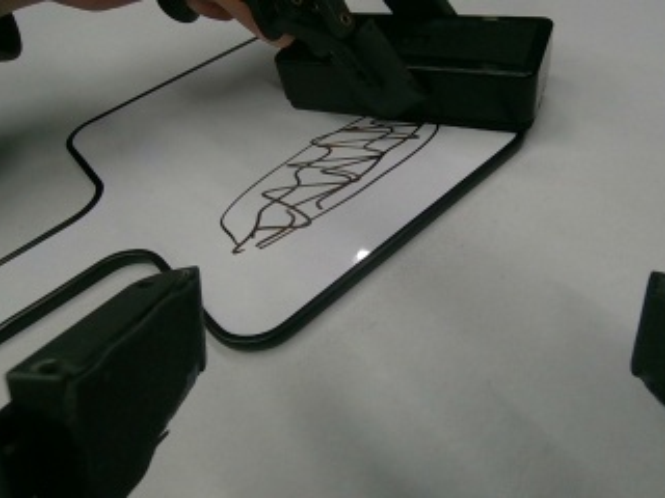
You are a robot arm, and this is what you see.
Of point <614, 289> and the scribble seen at <327, 177>, which one is farther from the camera? Use a full sentence.
As for the scribble seen at <327, 177> and point <614, 289>, the farther away is the scribble seen at <327, 177>.

Estimate the camera's range to the eraser seen at <451, 71>. Use a full sentence.
In camera coordinates, the eraser seen at <451, 71> has a depth of 186 millimetres.

How far away does point <530, 208> sit from the point where this was shot? Tell me briefly.
Point <530, 208> is at a depth of 171 millimetres.

What depth would a depth sensor at the camera report for point <177, 262>? Tell me briefly.
The distance from the camera to point <177, 262> is 187 millimetres.

How far apart, point to point, are the eraser seen at <451, 71> and the scribble seen at <327, 177>? Use a full sentence.
The distance from the eraser seen at <451, 71> to the scribble seen at <327, 177> is 69 millimetres.

Tell me the distance from the viewpoint to point <271, 324>. Tell me briefly.
The range from the camera to point <271, 324> is 158 millimetres.

For this photo, is point <275, 106> or point <302, 436> closer to the camera? Use a full sentence.
From the camera's viewpoint, the closer of point <275, 106> and point <302, 436> is point <302, 436>.

